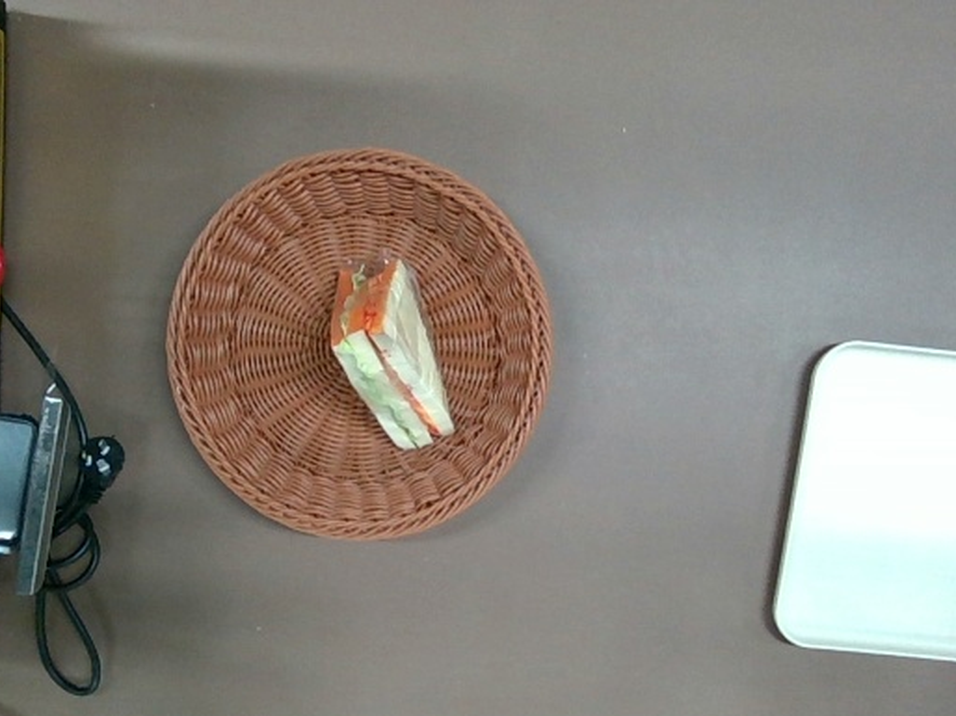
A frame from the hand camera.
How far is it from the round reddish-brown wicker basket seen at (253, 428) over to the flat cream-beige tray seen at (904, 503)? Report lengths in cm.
55 centimetres
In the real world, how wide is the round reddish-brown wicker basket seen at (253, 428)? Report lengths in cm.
29 centimetres
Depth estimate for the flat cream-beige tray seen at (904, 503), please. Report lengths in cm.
61 centimetres
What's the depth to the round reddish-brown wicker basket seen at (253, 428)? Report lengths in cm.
59 centimetres
